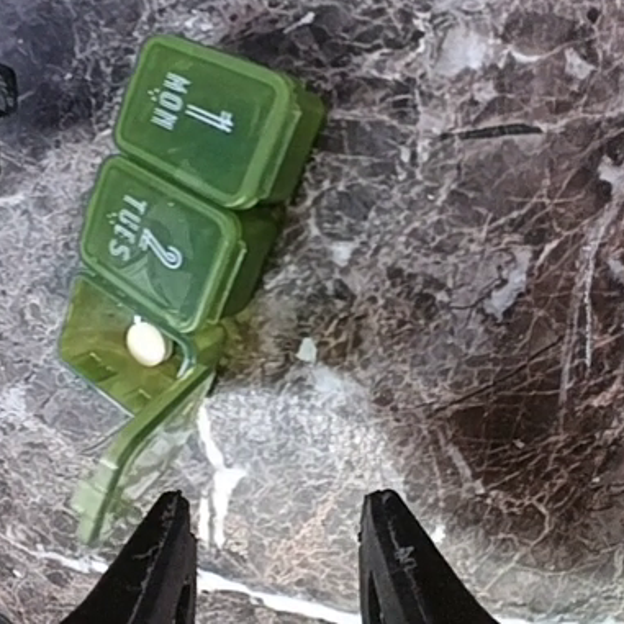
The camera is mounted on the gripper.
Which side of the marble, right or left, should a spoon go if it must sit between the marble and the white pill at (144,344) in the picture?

Left

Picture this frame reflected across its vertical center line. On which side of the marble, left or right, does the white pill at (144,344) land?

Right

